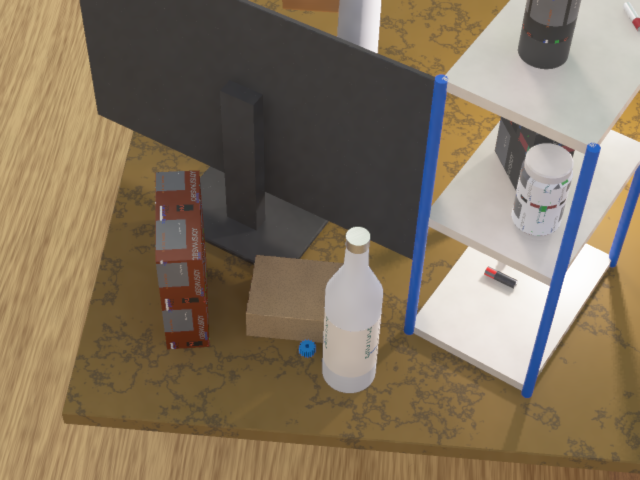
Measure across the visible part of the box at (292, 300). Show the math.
Real span ≈ 12.0 cm
Edge pixels: (289, 339), (297, 259)
Span in the image = sqrt((297 - 289)^2 + (339 - 259)^2) = 80 px
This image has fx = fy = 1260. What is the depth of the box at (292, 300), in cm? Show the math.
Distance = focal length * real span / span in the image = 1260 * 12.0 / 80 = 189.0 cm
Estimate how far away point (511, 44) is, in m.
1.50
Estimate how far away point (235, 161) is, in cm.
185.2
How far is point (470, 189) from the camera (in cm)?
167.7
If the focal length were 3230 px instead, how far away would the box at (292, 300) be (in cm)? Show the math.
Distance = focal length * real span / span in the image = 3230 * 12.0 / 80 = 484.5 cm
